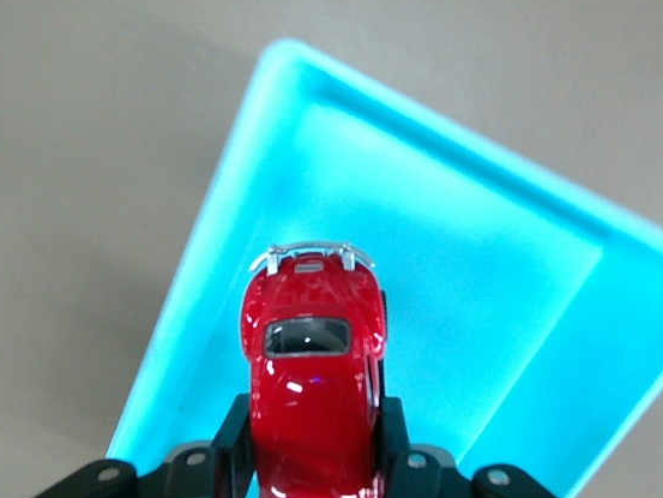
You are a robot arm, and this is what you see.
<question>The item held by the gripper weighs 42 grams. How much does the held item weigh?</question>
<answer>42 grams</answer>
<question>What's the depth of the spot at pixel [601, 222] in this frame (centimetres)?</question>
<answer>25.5 cm</answer>
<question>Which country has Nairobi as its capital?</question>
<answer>Kenya</answer>
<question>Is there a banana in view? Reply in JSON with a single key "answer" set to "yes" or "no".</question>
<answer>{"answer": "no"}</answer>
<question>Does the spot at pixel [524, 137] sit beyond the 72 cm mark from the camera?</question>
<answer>no</answer>
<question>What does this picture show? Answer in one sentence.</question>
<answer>A black gripper is holding a shiny red toy car over a bright blue plastic container.</answer>
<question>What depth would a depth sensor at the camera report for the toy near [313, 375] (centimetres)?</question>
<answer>12.9 cm</answer>
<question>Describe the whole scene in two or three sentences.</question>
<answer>A glossy red toy car with a silver bumper is held between two black gripper fingers at the bottom of the view. Below it is a bright blue, straight-sided container that looks otherwise empty. The container sits at an angle on a plain greyish surface.</answer>
